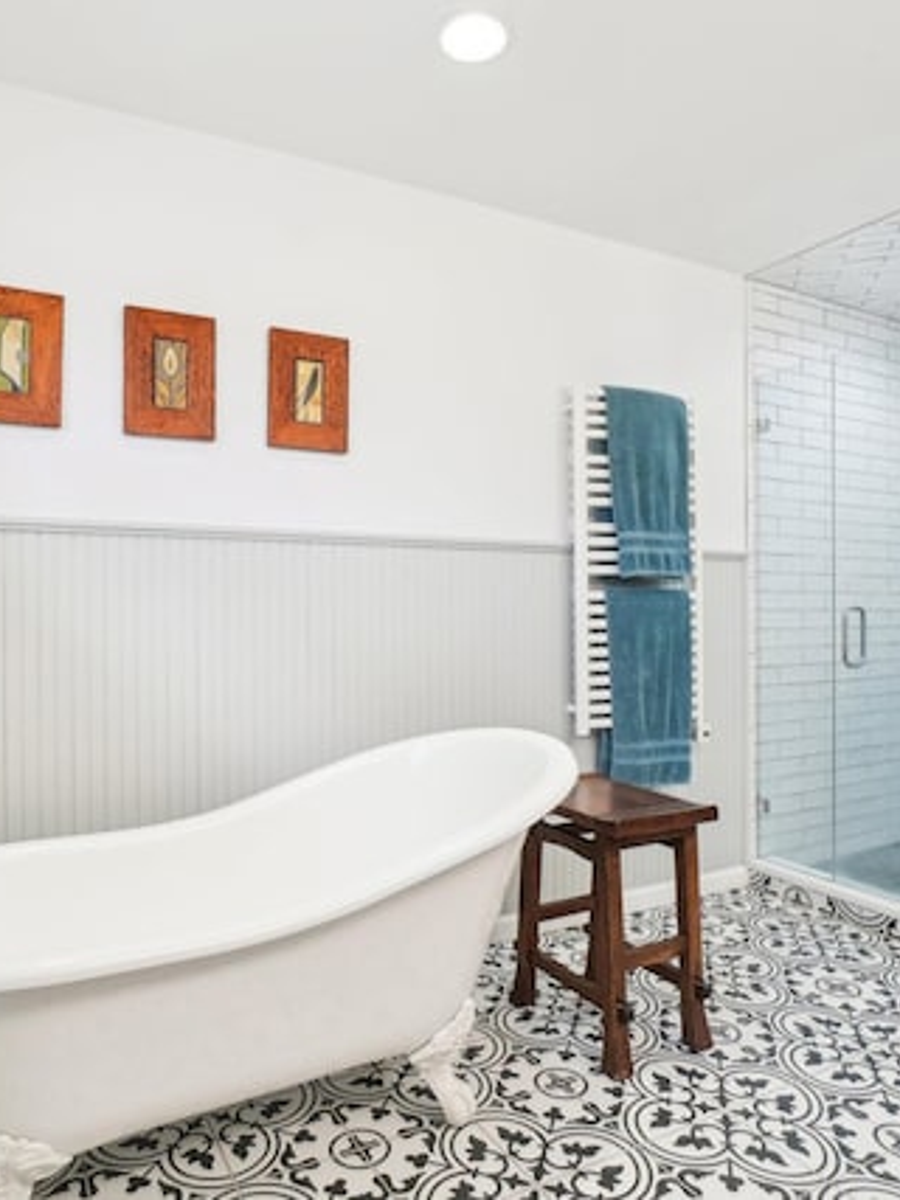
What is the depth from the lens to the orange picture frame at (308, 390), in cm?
251.6
